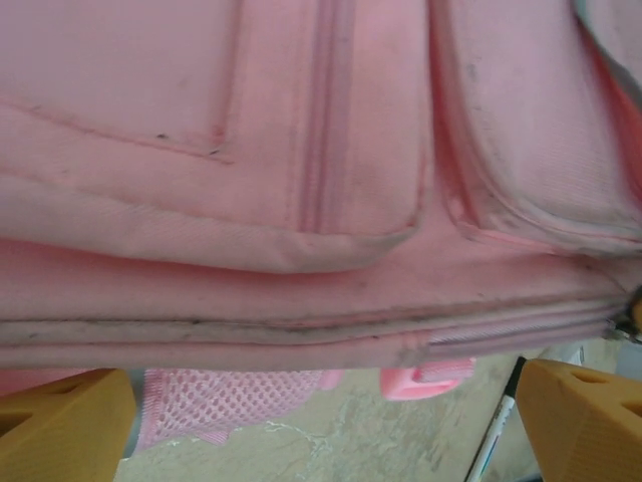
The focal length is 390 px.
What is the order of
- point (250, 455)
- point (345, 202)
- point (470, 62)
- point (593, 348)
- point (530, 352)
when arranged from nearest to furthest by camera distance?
point (345, 202) < point (470, 62) < point (250, 455) < point (530, 352) < point (593, 348)

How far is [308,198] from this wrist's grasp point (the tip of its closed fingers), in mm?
45

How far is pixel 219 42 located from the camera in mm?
103

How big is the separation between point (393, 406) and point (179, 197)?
26.9 centimetres

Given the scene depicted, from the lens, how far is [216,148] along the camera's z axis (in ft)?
0.310

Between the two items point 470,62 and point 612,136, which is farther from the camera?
point 612,136

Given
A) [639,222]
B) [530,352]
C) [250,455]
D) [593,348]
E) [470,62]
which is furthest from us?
[593,348]

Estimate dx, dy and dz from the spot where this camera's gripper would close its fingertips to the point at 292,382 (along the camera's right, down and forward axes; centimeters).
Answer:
(-1.0, 1.8, 4.8)

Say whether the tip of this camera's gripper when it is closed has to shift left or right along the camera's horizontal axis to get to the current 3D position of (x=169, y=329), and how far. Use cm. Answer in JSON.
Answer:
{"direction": "left", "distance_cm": 3.3}

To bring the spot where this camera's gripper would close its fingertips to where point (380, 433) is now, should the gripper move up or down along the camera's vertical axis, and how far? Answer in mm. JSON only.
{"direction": "down", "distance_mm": 113}

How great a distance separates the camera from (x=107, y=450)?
0.083 metres

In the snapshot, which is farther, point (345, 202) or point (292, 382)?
point (292, 382)

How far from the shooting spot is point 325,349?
0.325 ft

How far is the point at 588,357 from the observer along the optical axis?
49.7 cm

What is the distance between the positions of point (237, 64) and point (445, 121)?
2.73 inches

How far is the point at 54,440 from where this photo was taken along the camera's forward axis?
6.8 centimetres

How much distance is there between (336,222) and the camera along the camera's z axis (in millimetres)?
99

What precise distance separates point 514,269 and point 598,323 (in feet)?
0.132

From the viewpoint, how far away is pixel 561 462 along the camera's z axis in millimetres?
77

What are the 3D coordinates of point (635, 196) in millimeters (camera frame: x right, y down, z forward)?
(132, -17, 160)

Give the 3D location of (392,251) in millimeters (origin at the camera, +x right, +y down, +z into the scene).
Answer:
(23, 4, 120)

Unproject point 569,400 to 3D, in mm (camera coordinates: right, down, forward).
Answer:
(48, 31, 74)

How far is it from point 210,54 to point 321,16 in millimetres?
34

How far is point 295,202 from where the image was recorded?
9.7 centimetres

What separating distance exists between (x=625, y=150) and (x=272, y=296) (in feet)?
0.557

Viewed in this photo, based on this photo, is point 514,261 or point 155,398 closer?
point 155,398
